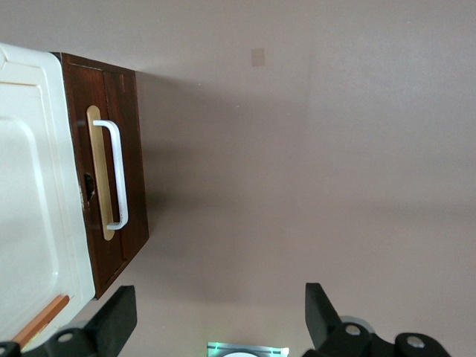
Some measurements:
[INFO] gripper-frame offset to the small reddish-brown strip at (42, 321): 8 in to the left, 5 in down, 5 in forward.
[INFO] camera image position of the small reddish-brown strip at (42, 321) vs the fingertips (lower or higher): Lower.
